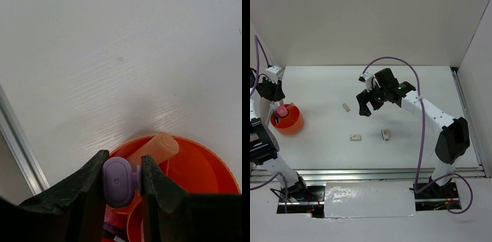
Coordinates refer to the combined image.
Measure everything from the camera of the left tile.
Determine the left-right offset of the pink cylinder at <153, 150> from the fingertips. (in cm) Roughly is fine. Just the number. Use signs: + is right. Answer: +2
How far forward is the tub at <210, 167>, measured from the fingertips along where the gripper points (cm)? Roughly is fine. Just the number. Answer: 5
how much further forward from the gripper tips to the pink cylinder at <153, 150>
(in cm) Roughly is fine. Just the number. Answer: 4
